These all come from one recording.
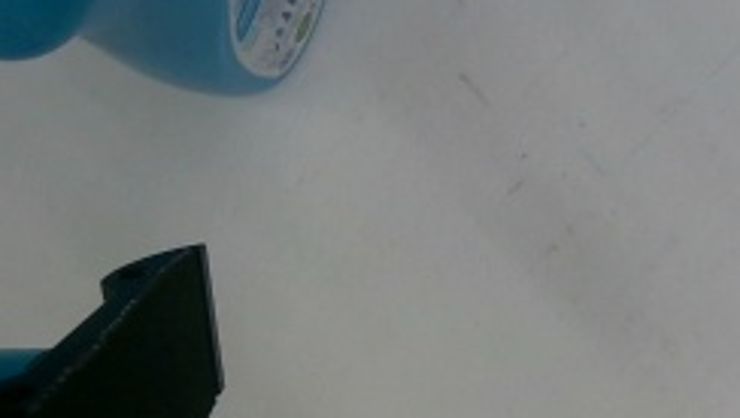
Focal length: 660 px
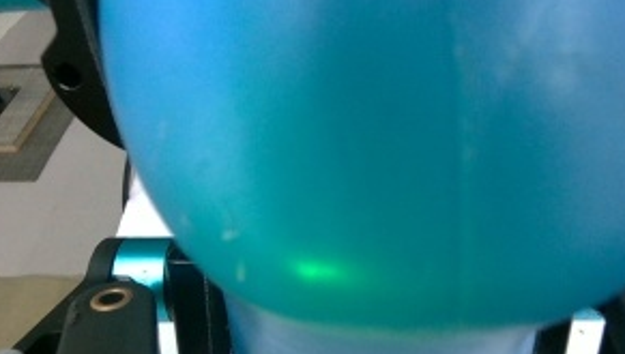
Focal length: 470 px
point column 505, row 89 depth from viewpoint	44 mm.
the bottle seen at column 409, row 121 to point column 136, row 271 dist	58 mm.
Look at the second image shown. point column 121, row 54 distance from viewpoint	49 mm.
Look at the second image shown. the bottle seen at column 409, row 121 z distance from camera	45 mm.
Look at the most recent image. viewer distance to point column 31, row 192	1013 mm.
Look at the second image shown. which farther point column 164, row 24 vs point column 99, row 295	Point column 99, row 295.
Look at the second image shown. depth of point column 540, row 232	48 mm.
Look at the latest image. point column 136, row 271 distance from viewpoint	81 mm.
